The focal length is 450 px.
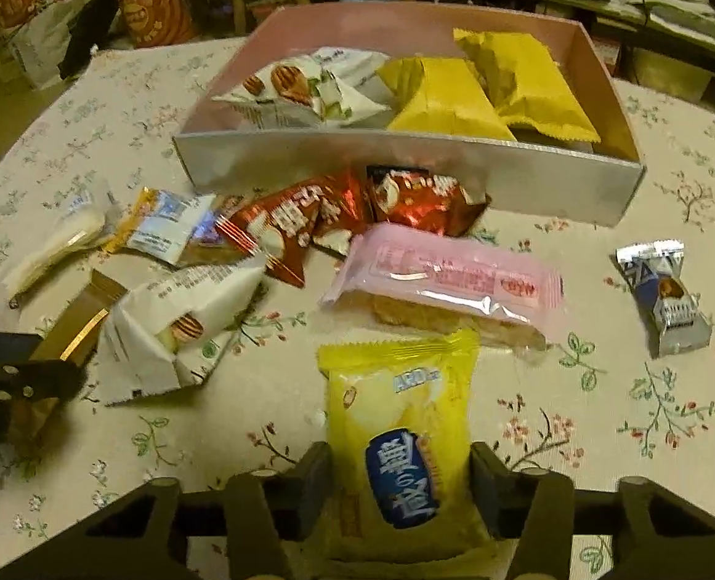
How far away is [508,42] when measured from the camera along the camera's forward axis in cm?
26.6

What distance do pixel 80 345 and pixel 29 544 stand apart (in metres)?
0.108

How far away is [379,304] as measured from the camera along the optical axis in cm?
19.1

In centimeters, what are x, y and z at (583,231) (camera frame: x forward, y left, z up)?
(22.7, -12.2, 3.5)

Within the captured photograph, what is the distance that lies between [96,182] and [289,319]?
22.1 cm

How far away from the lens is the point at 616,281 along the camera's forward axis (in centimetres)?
20.7

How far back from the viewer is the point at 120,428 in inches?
7.56

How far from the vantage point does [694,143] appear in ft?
0.897

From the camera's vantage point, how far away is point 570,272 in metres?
0.213

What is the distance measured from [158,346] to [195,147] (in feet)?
0.423

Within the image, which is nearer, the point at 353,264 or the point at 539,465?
the point at 539,465

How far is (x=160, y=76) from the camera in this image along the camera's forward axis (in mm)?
393

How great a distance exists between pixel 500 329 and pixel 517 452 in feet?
0.168

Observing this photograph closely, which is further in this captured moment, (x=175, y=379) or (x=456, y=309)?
(x=456, y=309)

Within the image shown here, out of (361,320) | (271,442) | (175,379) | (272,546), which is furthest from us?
(361,320)

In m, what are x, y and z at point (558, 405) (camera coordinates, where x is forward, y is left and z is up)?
(0.175, -0.084, -0.047)

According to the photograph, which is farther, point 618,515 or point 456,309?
point 456,309

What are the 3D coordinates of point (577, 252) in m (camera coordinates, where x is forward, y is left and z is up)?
(0.219, -0.113, 0.022)

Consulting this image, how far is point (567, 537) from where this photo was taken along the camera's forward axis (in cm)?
6.0

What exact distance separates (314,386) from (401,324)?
4.6 centimetres

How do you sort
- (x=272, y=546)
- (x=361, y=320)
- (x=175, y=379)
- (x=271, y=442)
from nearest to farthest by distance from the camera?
(x=272, y=546), (x=175, y=379), (x=271, y=442), (x=361, y=320)

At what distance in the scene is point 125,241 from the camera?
0.802 feet

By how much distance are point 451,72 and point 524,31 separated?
14.6cm
